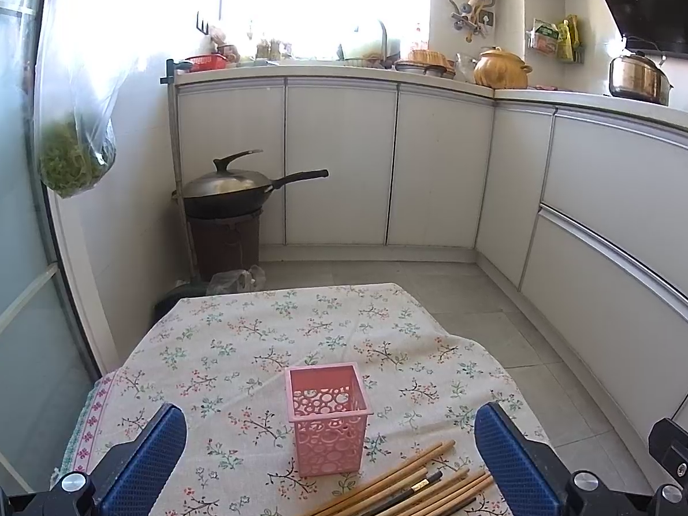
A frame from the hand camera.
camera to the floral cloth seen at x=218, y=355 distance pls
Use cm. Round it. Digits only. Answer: 53
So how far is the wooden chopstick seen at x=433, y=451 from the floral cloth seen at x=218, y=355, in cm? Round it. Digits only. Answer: 34
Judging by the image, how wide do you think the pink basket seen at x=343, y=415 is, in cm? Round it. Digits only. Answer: 7
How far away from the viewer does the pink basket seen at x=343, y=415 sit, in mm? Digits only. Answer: 315
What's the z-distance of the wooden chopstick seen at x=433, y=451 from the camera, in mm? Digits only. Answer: 384
